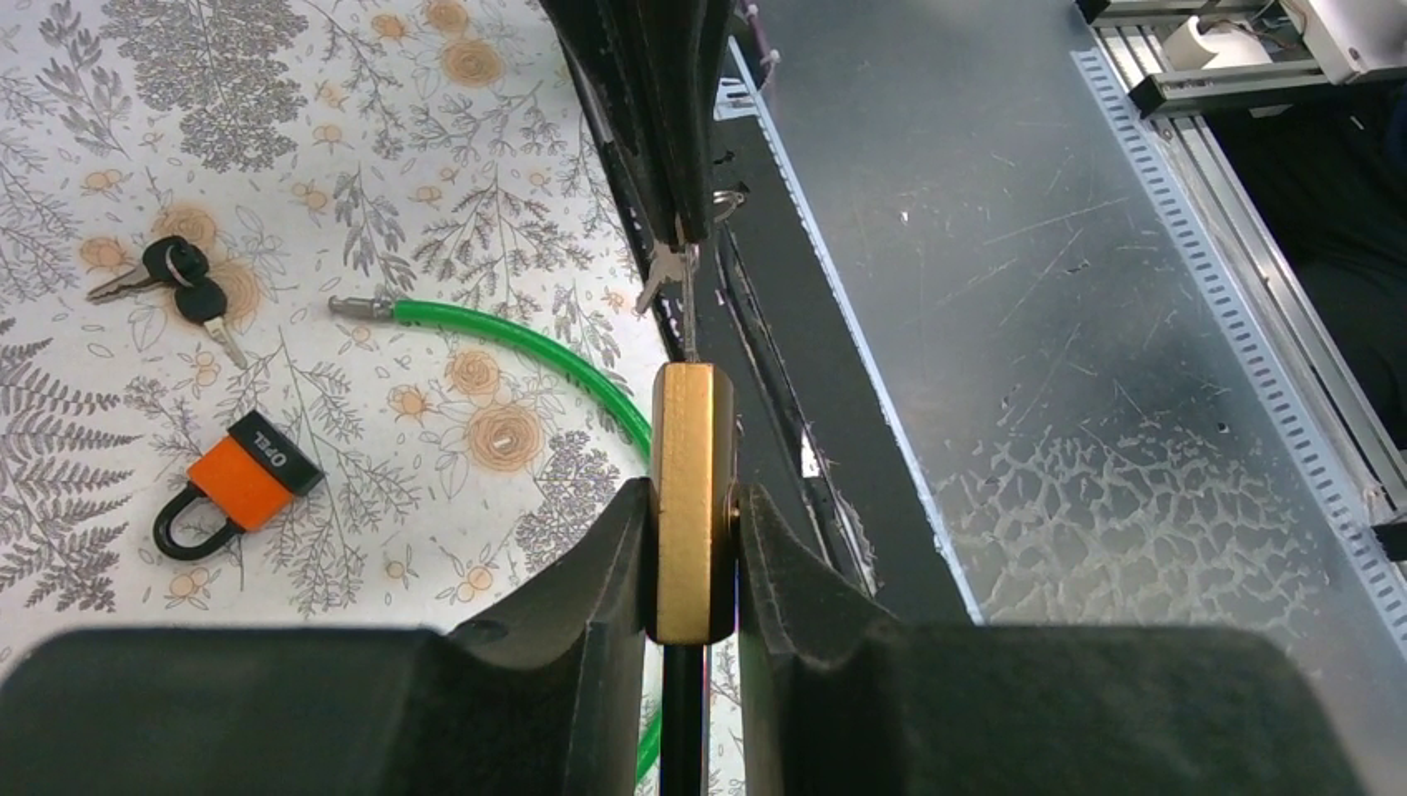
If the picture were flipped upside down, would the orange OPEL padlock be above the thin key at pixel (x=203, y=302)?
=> Yes.
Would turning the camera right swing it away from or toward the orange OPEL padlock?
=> Away from.
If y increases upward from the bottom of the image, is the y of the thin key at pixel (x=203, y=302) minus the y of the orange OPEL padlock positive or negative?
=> Positive.
